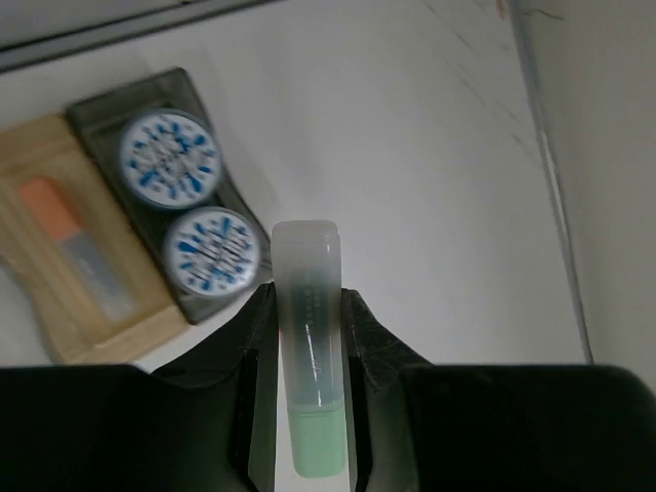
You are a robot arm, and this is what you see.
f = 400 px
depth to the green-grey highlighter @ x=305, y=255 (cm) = 14
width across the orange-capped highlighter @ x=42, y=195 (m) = 0.02
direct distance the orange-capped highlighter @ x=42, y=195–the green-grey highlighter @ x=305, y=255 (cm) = 25
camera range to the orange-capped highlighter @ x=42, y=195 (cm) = 28
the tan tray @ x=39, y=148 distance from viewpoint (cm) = 29
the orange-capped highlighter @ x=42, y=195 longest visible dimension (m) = 0.12
